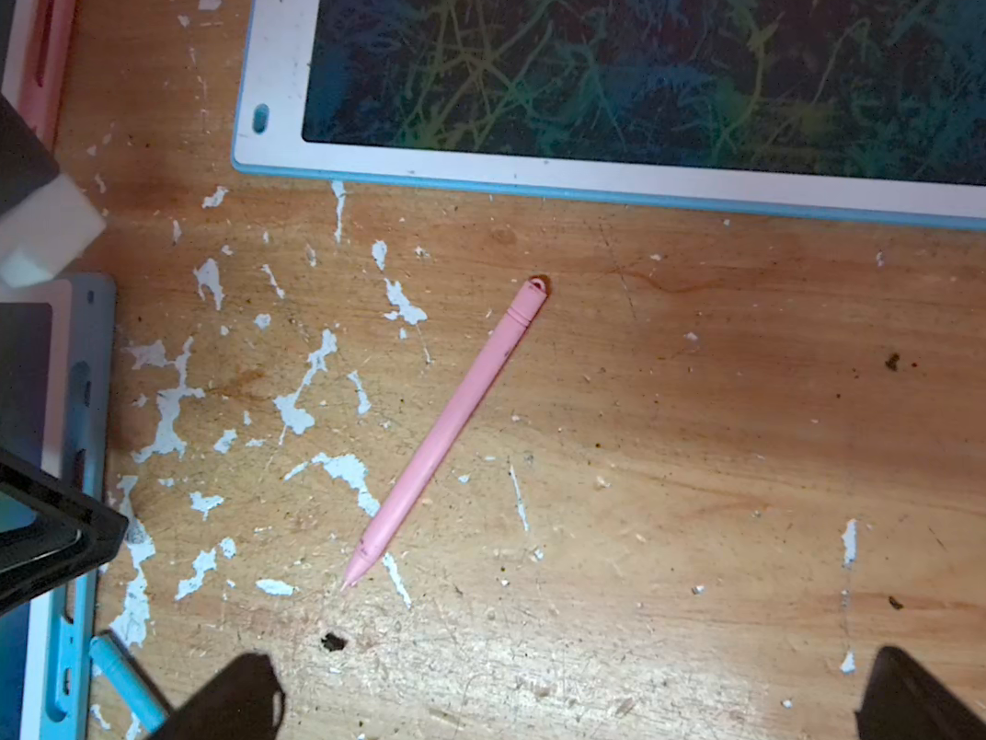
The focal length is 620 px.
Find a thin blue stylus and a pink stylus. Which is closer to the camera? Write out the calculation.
Thin blue stylus: pixel (115, 664), depth ≈ 22.9 cm
Pink stylus: pixel (532, 293), depth ≈ 20.8 cm
Comparison: 20.8 < 22.9
Closer to the camera: pink stylus
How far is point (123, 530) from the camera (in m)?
0.232
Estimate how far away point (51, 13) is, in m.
0.259
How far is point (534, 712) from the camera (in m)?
0.200
